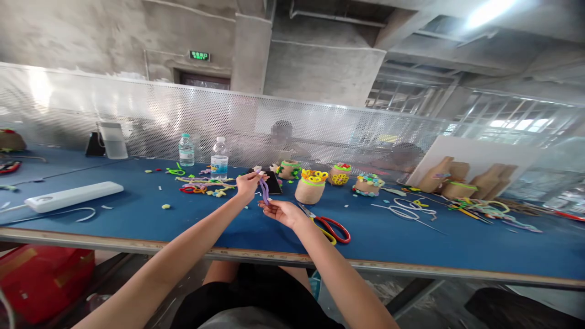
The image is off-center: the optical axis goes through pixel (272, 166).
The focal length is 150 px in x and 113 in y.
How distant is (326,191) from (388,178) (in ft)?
2.296

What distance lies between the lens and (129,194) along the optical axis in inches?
17.59

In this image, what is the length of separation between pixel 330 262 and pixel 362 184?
19.59 inches

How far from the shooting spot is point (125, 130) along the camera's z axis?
0.774m

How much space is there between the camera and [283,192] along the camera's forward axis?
577mm

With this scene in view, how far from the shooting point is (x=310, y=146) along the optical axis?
4.969 feet

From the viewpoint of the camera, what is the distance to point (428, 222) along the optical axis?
50.5cm

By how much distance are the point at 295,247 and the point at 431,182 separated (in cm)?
95.1

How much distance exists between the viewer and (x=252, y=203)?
0.467 metres

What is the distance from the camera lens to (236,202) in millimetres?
344

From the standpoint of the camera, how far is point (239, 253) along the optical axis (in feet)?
0.986

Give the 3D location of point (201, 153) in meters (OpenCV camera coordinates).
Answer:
(-0.422, -0.106, 0.868)

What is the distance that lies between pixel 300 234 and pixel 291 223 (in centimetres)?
3.3

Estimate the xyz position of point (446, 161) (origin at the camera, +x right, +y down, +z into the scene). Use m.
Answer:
(0.910, -0.037, 0.751)

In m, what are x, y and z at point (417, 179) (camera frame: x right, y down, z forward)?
(0.879, 0.098, 0.870)

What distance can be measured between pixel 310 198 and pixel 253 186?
8.74 inches

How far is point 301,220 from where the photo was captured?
1.078ft

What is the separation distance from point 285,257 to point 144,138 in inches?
39.66
